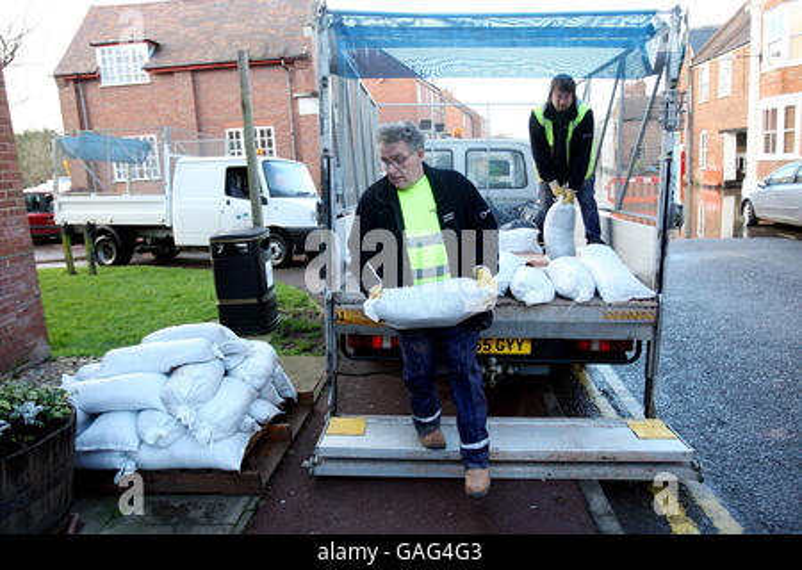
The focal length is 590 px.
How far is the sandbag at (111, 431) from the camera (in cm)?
335.9
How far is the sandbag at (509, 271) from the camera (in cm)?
391.8
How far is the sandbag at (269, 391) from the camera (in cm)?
405.9
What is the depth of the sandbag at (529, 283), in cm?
371.7
